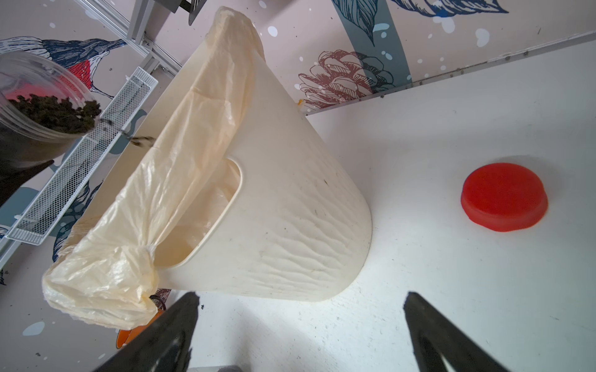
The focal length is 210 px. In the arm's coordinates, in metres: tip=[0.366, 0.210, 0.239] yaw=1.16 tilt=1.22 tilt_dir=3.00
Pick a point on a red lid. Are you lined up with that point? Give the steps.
Red lid: pixel (503, 195)
Going straight down, the gripper lands at: (418, 339)
Error right in the picture ≈ 0.131 m
Error up in the picture ≈ 0.114 m
Picture right, in the arm's axes = (cos(yaw), sin(yaw)) = (cos(1.16), sin(1.16)) = (0.399, 0.917)
Picture up, in the arm's axes = (-sin(yaw), cos(yaw)) = (-0.917, 0.399)
Move = error right × picture right + error up × picture up = 0.131 × (0.399, 0.917) + 0.114 × (-0.917, 0.399) = (-0.052, 0.166) m
New position = tip + move = (0.366, 0.210) + (-0.052, 0.166) = (0.314, 0.376) m
Distance to move = √((-0.052)² + 0.166²) = 0.174 m
Lined up (within 0.02 m)? 0.174 ≥ 0.02, so no
